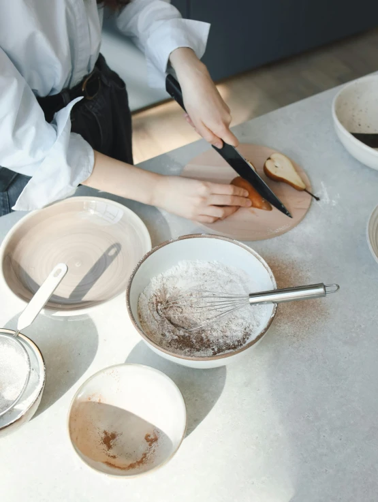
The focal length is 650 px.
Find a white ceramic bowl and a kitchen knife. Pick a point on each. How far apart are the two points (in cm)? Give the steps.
White ceramic bowl: pixel (205, 253), depth: about 90.5 cm
Kitchen knife: pixel (232, 154), depth: about 102.1 cm
Offset across the image: about 16.1 cm
Depth offset = 102.1 - 90.5 = 11.6 cm
Total distance = sqrt(offset across the image^2 + depth offset^2) = sqrt(16.1^2 + 11.6^2) = 19.8 cm
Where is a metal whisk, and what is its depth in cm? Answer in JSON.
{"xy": [231, 303], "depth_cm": 85.3}
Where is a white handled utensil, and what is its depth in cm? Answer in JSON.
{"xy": [41, 297], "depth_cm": 82.8}
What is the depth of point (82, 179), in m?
0.956
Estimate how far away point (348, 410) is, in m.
0.811
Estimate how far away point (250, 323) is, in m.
0.837
